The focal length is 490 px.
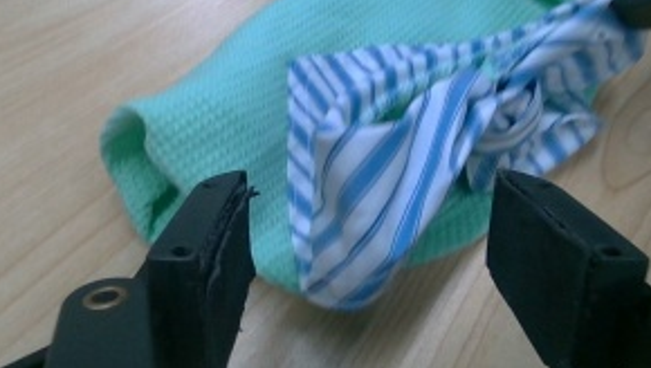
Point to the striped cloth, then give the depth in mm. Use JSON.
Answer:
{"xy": [382, 162], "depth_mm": 115}

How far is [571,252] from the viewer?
7.2cm

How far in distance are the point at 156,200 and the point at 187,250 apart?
86 mm

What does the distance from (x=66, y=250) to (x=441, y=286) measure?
116 millimetres

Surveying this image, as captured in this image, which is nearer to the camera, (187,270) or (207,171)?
(187,270)

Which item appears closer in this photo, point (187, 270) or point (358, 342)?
point (187, 270)

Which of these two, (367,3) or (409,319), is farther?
(367,3)

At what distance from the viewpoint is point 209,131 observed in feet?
0.460

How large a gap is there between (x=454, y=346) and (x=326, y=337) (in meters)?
0.036

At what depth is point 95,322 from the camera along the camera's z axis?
0.208 ft

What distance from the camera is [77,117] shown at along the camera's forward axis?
0.179 meters

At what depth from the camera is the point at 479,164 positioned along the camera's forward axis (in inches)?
5.87

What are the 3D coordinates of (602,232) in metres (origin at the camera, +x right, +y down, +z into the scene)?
(0.042, 0.007, 0.074)

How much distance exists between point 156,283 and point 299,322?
0.245 ft

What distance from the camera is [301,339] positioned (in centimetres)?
13.7

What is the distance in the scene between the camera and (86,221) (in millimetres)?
157

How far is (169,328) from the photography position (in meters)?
0.073

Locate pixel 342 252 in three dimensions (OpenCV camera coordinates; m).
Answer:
(0.004, 0.016, 0.116)
